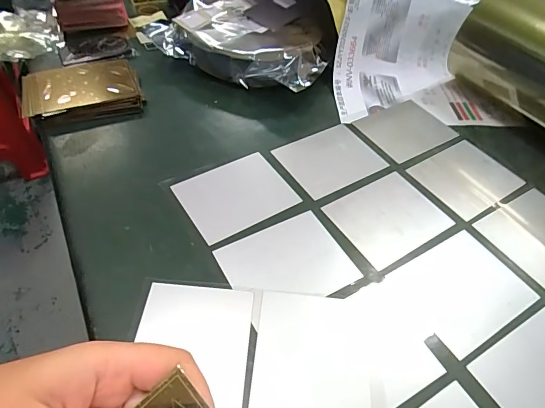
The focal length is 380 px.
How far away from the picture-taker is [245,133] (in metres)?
0.416

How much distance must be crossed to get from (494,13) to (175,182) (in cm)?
39.4

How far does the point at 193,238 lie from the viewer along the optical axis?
1.079ft

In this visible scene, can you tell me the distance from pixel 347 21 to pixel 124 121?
0.296m

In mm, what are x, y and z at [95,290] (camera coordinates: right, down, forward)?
(-138, 68, 298)

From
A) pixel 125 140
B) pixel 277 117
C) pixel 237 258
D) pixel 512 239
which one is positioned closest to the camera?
pixel 237 258

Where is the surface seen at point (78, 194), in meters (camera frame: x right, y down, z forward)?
(-0.177, -0.009, 0.351)

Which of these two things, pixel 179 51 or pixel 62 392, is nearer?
pixel 62 392

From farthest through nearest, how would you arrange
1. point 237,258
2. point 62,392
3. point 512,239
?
point 512,239, point 237,258, point 62,392

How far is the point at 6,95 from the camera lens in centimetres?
113.3

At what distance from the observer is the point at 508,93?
474 mm

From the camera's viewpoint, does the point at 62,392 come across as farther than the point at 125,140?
No

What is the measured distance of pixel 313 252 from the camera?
0.325 metres

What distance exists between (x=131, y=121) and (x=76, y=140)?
61 mm

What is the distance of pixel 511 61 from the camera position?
18.09 inches

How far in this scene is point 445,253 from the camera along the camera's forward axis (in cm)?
33.7

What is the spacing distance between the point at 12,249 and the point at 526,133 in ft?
4.300

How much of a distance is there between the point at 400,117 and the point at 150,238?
31.5 centimetres

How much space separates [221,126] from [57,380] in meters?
0.306

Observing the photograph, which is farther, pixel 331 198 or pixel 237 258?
pixel 331 198

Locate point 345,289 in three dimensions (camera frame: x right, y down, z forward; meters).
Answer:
(0.058, 0.069, 0.307)

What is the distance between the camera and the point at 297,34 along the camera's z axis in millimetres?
498

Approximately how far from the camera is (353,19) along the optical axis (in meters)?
0.483
